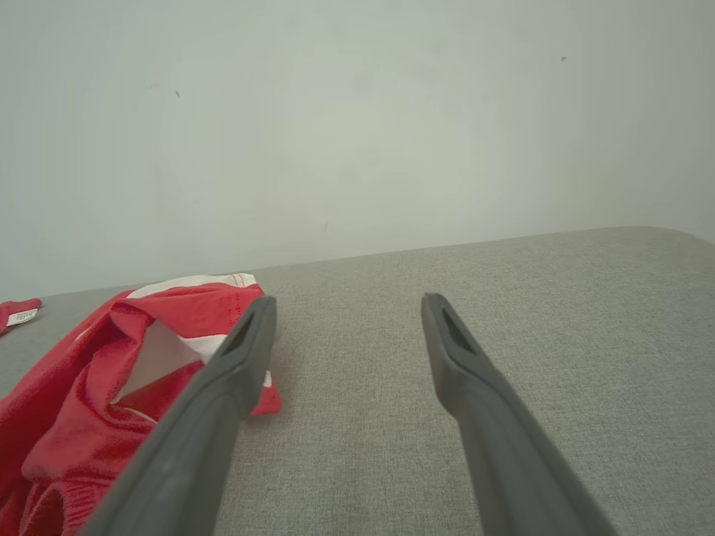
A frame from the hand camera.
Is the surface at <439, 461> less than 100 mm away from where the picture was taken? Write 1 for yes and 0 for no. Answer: 0
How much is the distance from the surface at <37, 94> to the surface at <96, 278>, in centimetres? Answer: Measured point to point, the surface at <37, 94> and the surface at <96, 278> are 33.0 cm apart.
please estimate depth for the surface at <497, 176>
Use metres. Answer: The surface at <497, 176> is at a depth of 0.589 m.
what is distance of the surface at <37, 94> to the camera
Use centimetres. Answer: Along the camera's viewing axis, the surface at <37, 94> is 60.4 cm out.
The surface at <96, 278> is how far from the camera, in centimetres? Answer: Seen from the camera, the surface at <96, 278> lies at a depth of 73.1 cm.
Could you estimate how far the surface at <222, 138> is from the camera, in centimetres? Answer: The surface at <222, 138> appears at a camera distance of 60.5 cm.
